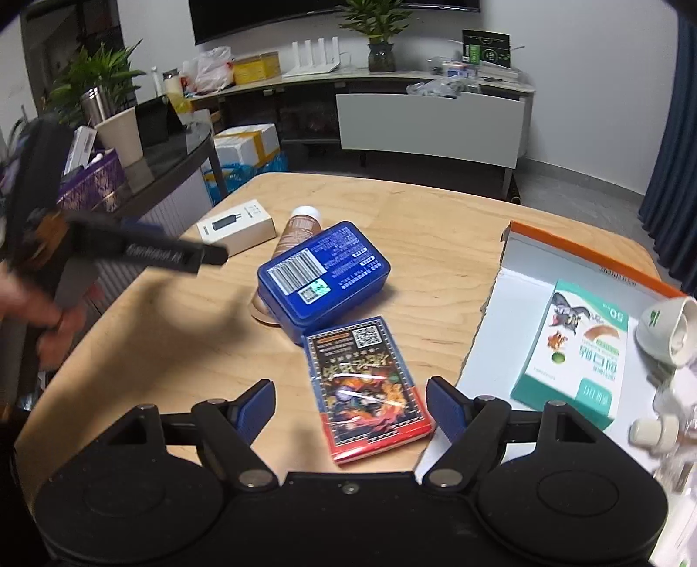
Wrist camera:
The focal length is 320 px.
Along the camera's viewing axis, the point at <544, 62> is 35 inches out.
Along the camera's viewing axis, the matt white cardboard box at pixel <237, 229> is 12 inches out.
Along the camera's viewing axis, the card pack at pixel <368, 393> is 7 inches out.
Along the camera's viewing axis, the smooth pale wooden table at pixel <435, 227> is 13 inches out.
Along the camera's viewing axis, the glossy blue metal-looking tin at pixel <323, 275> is 9 inches out.
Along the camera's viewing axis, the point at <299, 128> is 47 inches out.
